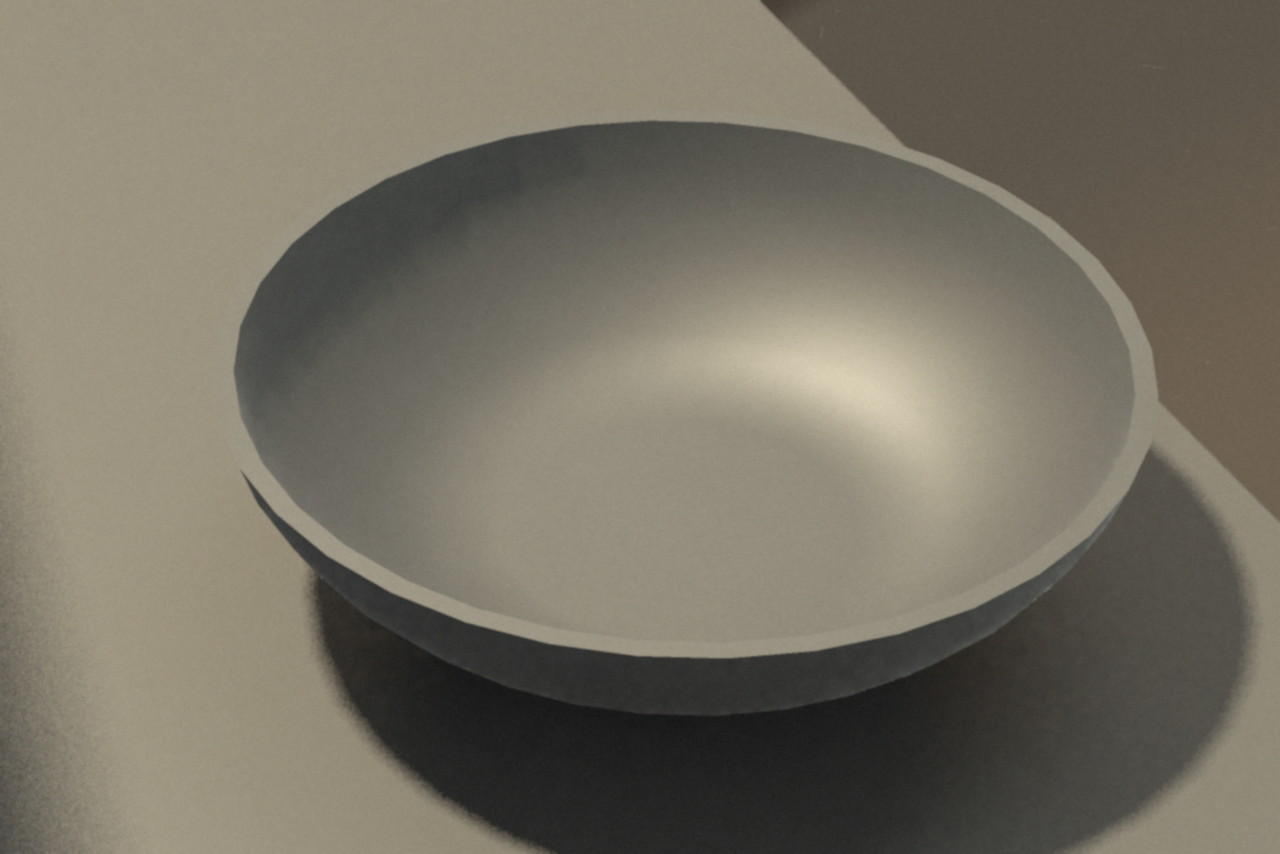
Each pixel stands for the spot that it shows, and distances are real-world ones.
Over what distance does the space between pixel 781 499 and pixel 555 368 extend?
0.041 metres

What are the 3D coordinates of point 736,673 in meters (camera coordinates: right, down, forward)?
(0.012, 0.030, 0.528)

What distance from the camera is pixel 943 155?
2339mm

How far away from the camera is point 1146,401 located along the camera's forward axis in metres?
0.569

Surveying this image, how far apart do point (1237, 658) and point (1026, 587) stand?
0.050 meters

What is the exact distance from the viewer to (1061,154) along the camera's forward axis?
2.342m

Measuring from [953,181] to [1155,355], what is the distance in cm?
159.6

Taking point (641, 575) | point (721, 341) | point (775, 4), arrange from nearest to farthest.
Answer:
1. point (641, 575)
2. point (721, 341)
3. point (775, 4)

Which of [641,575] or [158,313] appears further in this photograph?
[158,313]

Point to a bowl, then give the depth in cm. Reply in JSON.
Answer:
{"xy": [683, 405], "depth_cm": 61.3}

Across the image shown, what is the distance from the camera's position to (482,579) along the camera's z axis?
1.903ft

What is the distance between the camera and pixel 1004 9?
2464mm

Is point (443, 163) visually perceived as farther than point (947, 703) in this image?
Yes

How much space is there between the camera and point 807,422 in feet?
2.003

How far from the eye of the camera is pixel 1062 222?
2.289 meters

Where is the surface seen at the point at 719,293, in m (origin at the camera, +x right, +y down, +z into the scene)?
(0.011, -0.019, 0.623)

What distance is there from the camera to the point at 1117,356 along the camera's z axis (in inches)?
22.89

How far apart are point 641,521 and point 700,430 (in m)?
0.023
